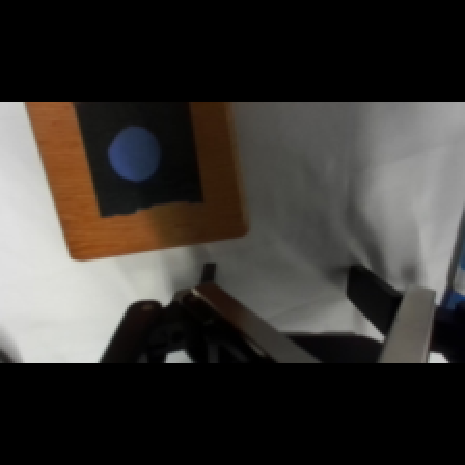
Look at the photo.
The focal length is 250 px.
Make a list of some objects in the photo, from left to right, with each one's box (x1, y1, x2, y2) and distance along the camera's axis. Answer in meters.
1. brown wooden board: [27, 102, 247, 259], 0.111 m
2. blue object: [108, 127, 162, 183], 0.108 m

